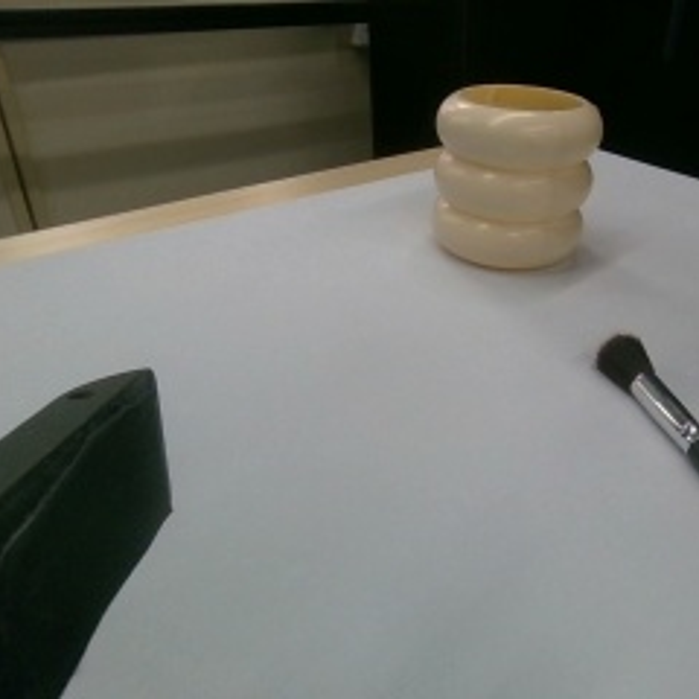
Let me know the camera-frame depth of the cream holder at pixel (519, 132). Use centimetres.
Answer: about 36 cm
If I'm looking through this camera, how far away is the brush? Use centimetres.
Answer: about 30 cm
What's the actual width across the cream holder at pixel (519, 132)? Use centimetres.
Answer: about 10 cm
